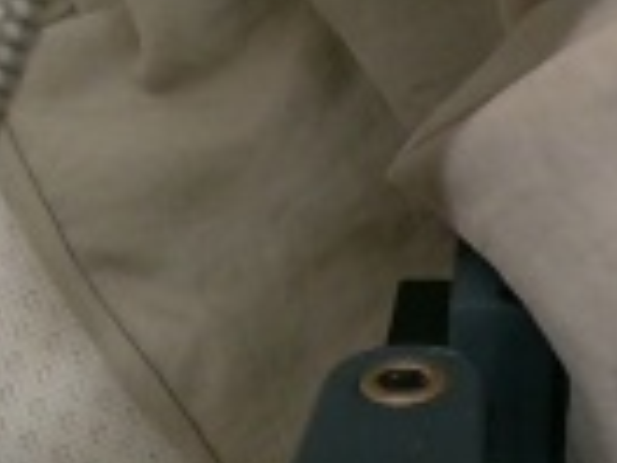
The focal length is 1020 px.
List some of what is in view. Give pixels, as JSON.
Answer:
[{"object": "tan cloth", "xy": [591, 25]}]

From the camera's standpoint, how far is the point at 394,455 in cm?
6.6

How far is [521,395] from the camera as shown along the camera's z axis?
82mm

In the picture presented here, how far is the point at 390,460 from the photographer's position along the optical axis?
0.215ft

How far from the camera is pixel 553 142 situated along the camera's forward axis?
0.258 ft

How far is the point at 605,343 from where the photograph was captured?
0.260 ft
